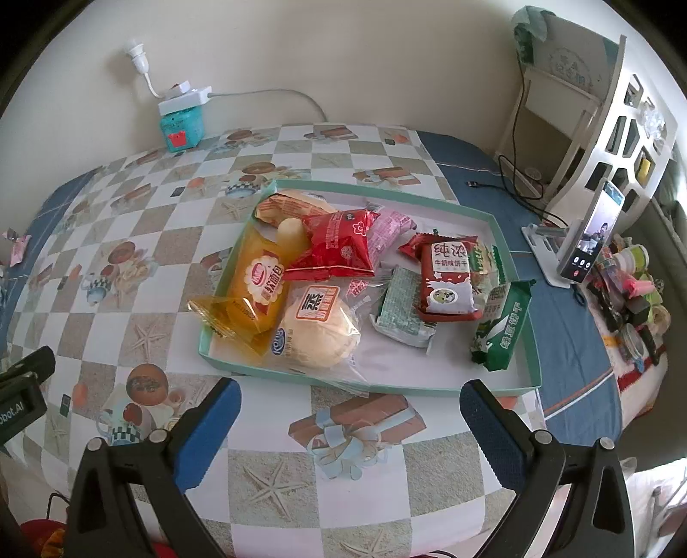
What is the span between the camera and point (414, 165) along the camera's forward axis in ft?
1.302

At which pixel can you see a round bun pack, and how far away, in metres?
(317, 330), 0.171 metres

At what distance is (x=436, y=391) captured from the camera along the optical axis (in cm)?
18.1

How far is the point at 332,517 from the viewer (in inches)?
5.53

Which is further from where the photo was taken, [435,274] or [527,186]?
[527,186]

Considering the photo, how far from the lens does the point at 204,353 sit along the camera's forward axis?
17.9 centimetres

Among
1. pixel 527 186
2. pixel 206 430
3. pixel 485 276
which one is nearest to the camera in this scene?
pixel 206 430

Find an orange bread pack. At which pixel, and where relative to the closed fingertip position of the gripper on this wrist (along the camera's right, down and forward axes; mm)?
(257, 287), offset (-67, -47, 55)

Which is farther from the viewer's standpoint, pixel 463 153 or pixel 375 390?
pixel 463 153

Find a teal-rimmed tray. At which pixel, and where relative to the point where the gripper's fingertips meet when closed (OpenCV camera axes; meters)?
[514, 391], offset (0.140, 0.039, 0.054)

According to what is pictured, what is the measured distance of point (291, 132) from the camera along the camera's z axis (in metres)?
0.436

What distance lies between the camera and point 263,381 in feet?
0.643

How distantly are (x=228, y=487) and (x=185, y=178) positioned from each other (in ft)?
1.416

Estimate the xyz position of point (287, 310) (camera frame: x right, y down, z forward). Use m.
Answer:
(-0.044, 0.006, 0.187)

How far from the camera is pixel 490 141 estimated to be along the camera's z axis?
1.701ft

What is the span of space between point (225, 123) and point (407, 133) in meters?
0.395

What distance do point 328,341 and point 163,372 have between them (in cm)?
15.6

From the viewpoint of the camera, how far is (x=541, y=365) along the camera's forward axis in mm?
224

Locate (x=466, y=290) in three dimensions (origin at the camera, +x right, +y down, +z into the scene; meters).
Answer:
(0.090, -0.009, 0.186)

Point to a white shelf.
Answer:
(601,107)

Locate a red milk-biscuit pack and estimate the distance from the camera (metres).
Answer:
(447, 279), 0.194 metres

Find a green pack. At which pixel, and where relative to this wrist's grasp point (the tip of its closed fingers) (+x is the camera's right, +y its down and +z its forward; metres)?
(503, 326), offset (0.122, -0.018, 0.054)

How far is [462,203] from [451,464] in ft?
1.135
